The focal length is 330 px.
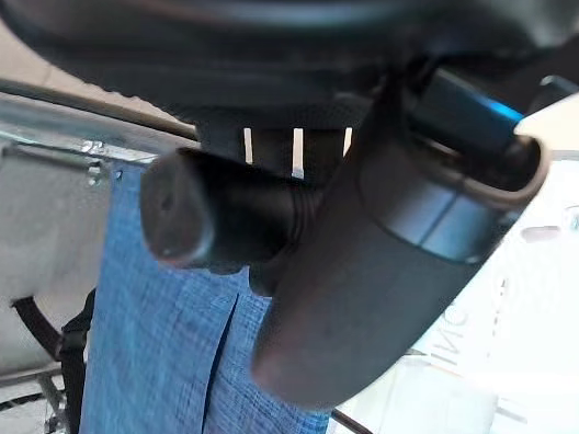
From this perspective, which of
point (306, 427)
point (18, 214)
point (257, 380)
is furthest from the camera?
point (18, 214)

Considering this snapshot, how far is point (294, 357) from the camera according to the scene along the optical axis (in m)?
0.072

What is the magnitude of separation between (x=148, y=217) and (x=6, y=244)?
0.801 metres

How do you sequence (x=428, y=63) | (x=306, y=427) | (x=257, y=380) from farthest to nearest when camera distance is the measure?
(x=306, y=427) → (x=257, y=380) → (x=428, y=63)

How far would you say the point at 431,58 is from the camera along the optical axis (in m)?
0.051

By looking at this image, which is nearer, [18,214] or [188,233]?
[188,233]

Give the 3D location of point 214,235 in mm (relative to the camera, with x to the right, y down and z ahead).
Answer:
(-18, 4, 80)

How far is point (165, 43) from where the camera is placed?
5.0cm

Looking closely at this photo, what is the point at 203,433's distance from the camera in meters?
0.261

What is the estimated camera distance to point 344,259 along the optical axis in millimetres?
61

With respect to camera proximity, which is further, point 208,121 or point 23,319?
point 23,319

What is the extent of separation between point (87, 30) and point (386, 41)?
4.1cm

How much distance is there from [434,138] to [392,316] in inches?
1.30

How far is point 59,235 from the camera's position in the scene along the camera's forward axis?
75.7 centimetres

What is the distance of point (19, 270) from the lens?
70.8cm

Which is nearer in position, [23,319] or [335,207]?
[335,207]

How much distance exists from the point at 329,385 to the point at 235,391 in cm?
20.4

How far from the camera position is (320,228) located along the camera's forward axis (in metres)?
0.066

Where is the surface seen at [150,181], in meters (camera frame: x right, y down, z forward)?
(-0.038, -0.010, 0.094)

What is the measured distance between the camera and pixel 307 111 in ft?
0.243

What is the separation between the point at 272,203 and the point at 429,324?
0.173 ft

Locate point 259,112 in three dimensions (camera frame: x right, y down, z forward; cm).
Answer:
(-0.7, -2.4, 7.8)

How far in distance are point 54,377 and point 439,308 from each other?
0.969m
